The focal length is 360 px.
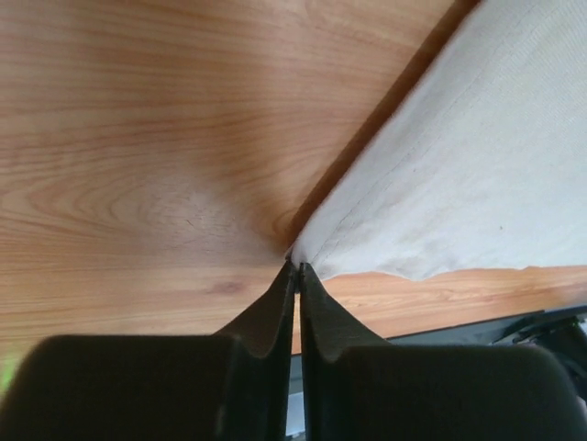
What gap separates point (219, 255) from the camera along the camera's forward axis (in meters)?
0.14

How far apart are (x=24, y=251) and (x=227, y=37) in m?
0.09

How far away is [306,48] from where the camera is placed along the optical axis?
7.8 cm

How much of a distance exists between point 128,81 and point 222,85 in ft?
0.06

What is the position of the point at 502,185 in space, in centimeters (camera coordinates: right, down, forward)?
(8.5, -1.6, 14.8)

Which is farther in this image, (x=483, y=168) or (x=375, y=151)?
(x=483, y=168)

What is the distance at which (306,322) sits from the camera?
0.290ft

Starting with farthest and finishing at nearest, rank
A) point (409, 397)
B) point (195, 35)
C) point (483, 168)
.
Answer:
point (483, 168)
point (195, 35)
point (409, 397)

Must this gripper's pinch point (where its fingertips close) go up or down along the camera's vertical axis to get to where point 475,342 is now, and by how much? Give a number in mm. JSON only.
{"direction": "down", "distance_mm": 129}

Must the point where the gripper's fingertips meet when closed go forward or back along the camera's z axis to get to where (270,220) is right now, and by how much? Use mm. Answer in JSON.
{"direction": "back", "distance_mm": 23}

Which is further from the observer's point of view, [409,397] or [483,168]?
[483,168]

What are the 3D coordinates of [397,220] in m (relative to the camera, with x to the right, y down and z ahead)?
(0.040, -0.001, 0.145)

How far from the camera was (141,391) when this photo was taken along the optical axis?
0.03 m

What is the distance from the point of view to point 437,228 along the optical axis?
162 mm

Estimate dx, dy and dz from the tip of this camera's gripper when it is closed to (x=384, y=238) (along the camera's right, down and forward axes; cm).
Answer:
(3.8, -1.4, 0.5)

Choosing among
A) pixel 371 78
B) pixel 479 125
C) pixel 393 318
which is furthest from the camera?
pixel 393 318

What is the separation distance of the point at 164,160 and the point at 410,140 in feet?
0.23

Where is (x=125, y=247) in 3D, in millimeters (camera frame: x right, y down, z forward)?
(-56, 8, 115)

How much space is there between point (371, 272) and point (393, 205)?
2.48 inches

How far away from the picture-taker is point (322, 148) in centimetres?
10.4

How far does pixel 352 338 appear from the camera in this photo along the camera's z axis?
0.08 m

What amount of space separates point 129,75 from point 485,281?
27.1cm

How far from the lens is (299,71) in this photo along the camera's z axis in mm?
82

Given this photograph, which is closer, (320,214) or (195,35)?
(195,35)

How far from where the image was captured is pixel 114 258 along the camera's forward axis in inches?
4.64

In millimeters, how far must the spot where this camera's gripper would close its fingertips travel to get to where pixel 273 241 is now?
20
